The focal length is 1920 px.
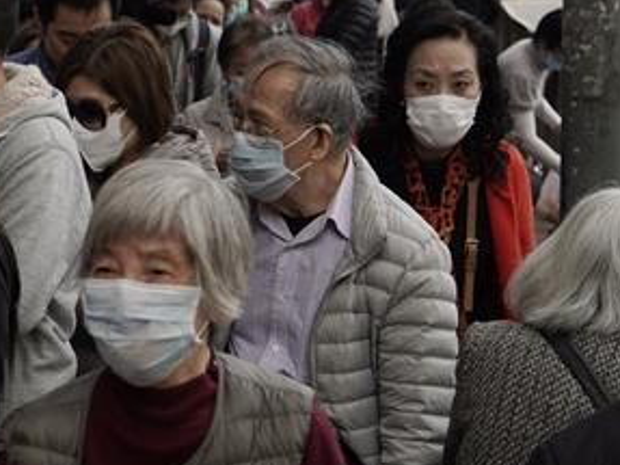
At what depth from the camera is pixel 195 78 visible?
9849 mm

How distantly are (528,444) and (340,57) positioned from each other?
1.06 m

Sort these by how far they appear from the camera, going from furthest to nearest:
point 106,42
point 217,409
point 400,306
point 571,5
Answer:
1. point 571,5
2. point 106,42
3. point 400,306
4. point 217,409

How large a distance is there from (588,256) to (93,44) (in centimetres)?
193

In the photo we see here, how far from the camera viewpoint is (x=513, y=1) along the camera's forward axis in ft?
160

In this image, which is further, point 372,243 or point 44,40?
point 44,40

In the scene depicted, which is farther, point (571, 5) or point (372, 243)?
point (571, 5)

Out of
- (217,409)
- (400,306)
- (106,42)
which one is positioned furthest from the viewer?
(106,42)

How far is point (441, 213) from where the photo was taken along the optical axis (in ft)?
17.6

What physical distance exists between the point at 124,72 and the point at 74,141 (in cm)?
67

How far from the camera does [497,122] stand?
5494 mm

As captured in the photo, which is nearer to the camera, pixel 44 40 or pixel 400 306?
pixel 400 306

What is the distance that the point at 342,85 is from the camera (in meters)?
4.28

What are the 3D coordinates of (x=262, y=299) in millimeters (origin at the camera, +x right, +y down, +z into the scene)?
(-102, 144, 4127)

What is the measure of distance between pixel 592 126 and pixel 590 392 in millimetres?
2900

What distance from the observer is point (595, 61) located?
648 cm

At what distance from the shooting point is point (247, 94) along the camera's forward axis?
4.28 meters

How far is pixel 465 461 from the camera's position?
3955 millimetres

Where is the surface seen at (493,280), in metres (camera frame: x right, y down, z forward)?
(0.50, 0.13, 5.26)

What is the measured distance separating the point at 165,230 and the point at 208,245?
0.25 ft

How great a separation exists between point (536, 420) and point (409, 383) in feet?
1.14

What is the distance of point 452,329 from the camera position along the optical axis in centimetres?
409

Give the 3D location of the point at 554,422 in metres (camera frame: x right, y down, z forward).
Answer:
(0.47, 0.37, 3.76)
